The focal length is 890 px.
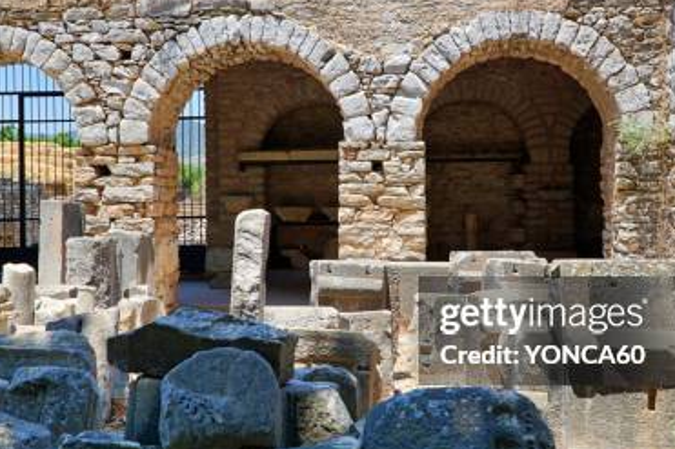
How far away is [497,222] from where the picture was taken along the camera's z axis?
48.8ft

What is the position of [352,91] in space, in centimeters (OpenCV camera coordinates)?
(16, -148, 985)

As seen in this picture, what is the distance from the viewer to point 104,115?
10179mm

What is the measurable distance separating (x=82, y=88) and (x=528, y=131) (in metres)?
7.46

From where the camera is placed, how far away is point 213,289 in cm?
1409

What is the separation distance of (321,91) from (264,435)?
12343 millimetres

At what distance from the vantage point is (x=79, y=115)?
10196mm

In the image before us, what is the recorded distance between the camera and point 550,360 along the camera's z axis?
16.8 feet

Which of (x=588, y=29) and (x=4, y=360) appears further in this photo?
(x=588, y=29)

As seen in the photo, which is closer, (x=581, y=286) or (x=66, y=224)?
(x=581, y=286)

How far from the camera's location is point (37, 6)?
1029 cm

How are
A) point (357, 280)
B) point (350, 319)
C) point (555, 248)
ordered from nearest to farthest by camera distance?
point (350, 319) → point (357, 280) → point (555, 248)

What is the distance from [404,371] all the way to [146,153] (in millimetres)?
4457

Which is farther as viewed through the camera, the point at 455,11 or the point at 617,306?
the point at 455,11

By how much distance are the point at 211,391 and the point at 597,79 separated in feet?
26.8

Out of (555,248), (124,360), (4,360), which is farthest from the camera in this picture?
(555,248)

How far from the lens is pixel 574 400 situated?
4.89 meters

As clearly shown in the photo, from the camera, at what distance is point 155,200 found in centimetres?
1022

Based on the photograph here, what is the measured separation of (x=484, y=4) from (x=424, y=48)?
2.70ft

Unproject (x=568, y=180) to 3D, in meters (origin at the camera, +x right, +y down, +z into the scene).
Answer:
(3.74, -0.71, 14.42)

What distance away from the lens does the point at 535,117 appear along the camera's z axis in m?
14.4

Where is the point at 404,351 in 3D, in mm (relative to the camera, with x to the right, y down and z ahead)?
(562, 1064, 7454)

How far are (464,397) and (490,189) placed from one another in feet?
40.9
